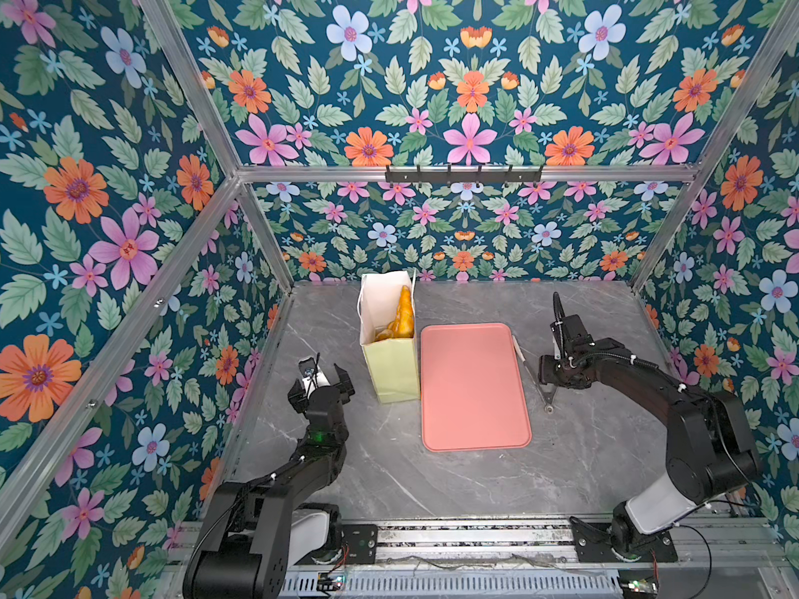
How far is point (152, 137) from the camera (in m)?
0.71
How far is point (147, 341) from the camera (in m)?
0.71
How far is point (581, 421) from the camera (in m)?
0.93
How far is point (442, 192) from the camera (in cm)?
101.6
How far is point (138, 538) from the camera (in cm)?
68.4
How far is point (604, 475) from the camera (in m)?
0.85
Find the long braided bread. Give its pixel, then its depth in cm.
(402, 326), 89.2 cm
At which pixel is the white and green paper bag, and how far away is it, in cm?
(393, 364), 83.4 cm
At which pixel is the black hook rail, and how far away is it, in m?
(418, 177), 0.937 m
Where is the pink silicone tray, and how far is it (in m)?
(473, 394), 0.972 m
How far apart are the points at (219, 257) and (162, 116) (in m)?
0.32
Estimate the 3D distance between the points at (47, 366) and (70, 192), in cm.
26.3
